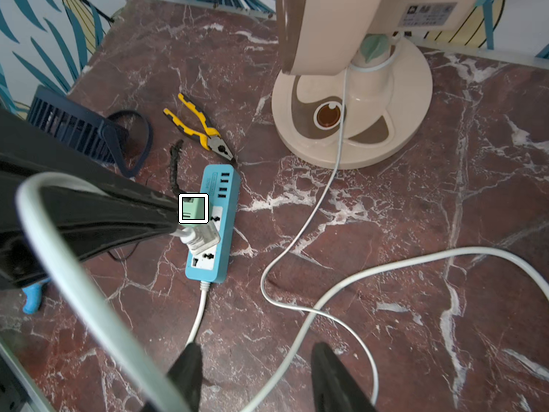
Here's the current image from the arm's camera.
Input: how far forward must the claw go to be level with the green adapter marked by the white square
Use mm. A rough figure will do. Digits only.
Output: 218
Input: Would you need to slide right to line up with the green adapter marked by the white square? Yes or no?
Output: No.
